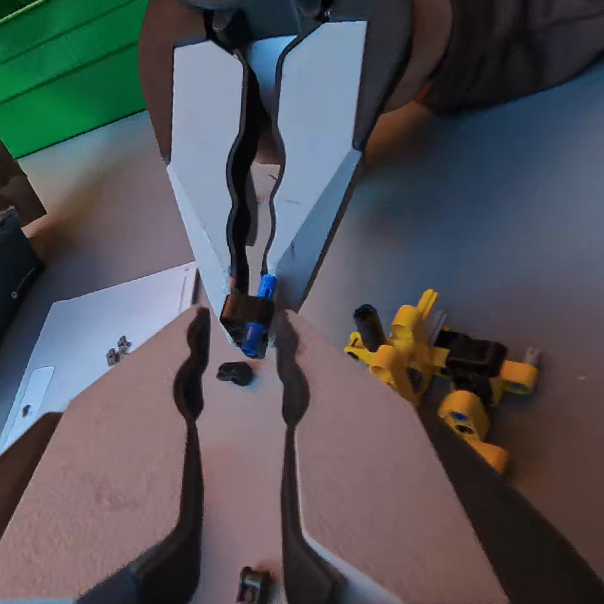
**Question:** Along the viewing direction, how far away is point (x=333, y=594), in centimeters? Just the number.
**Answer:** 6.5

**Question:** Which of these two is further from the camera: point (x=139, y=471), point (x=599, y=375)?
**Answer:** point (x=599, y=375)

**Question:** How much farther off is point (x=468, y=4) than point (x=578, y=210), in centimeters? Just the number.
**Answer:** 3.5

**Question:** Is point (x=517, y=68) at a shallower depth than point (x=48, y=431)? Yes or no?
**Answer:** No

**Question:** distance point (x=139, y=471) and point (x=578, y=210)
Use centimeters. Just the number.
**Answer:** 21.4

